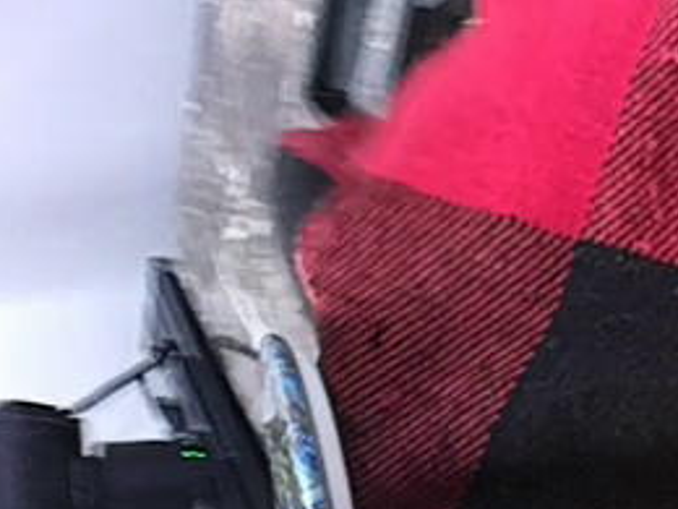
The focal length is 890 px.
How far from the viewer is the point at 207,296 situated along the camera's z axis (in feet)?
1.645

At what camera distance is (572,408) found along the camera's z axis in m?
0.103

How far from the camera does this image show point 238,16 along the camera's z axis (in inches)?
17.83

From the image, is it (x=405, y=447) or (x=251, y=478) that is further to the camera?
(x=251, y=478)

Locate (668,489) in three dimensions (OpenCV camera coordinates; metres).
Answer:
(0.037, 0.027, 0.094)

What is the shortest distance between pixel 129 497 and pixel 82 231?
0.228 meters

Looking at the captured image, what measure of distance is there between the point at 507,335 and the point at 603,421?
1.8 cm

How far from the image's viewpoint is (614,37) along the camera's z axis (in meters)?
0.110

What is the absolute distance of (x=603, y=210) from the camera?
105mm

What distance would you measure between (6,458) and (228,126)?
204mm

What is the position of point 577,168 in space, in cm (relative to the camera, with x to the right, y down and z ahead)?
(3.0, -1.1, 10.9)

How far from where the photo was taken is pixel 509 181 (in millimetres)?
117

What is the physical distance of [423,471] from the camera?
11.4 cm

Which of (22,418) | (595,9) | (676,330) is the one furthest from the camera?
(22,418)

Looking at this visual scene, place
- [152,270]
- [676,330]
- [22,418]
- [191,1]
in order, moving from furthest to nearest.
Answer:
[152,270] → [191,1] → [22,418] → [676,330]

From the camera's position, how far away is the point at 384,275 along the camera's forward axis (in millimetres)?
127

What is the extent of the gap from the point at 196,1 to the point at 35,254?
0.206 metres

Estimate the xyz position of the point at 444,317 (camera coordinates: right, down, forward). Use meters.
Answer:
(0.014, 0.008, 0.118)

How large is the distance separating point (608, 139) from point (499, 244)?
2.0cm

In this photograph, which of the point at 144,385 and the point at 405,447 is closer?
the point at 405,447

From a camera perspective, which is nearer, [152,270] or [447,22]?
[447,22]

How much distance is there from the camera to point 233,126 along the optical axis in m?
0.457

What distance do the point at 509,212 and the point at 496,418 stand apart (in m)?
0.027
